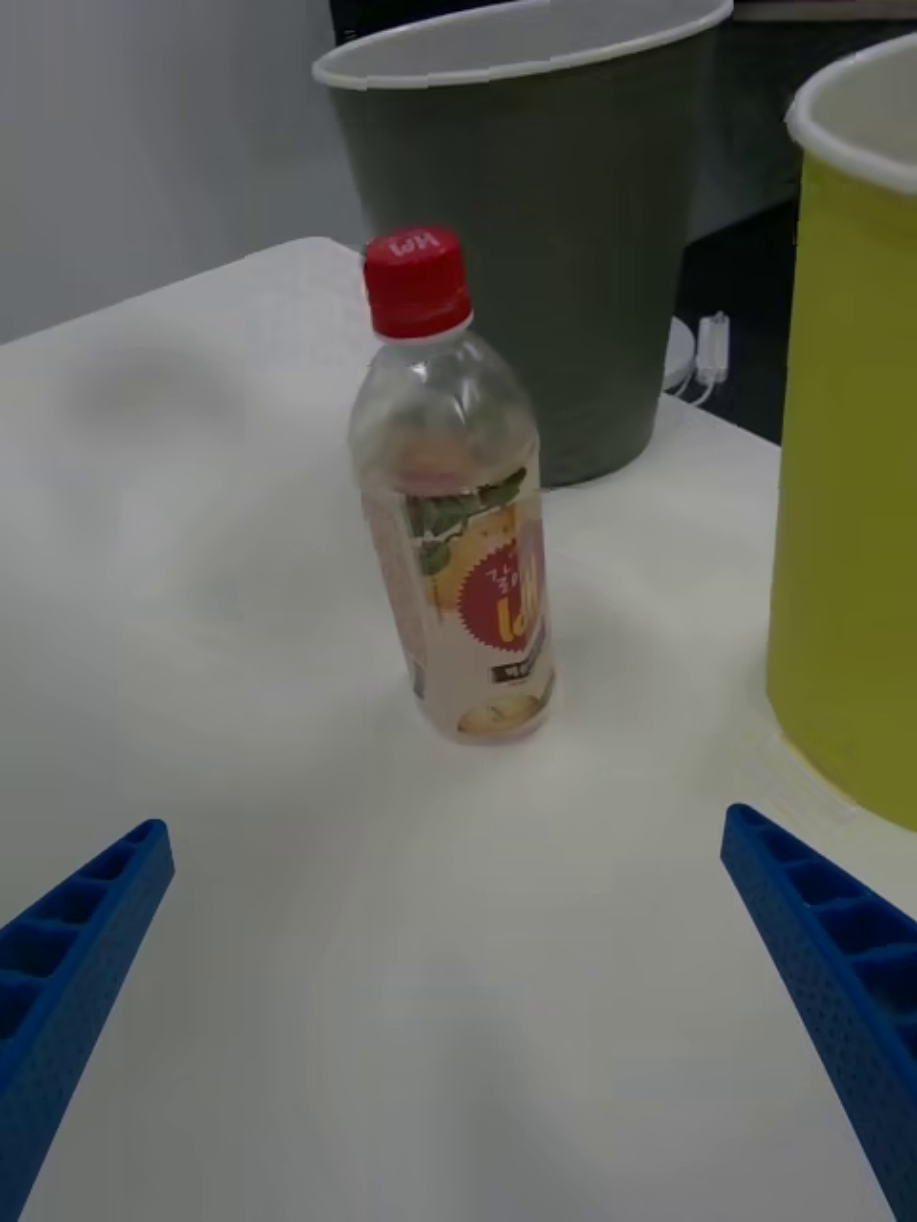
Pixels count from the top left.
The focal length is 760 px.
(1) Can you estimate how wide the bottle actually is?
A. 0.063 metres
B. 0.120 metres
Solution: A
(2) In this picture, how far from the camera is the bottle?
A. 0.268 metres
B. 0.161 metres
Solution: A
